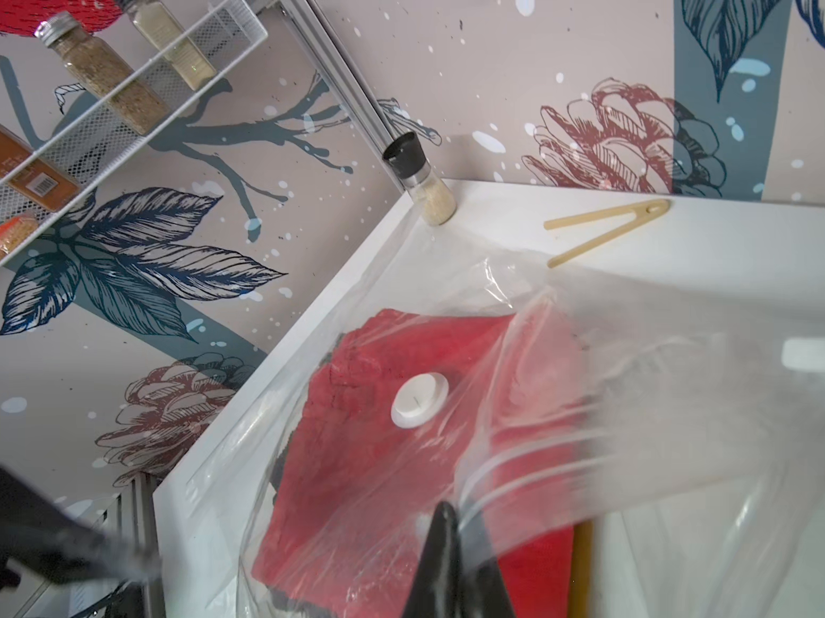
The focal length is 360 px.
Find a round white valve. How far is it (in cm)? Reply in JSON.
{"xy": [420, 399], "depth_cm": 32.1}
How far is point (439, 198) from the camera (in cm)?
58.0
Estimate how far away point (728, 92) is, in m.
0.341
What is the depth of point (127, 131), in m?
0.442
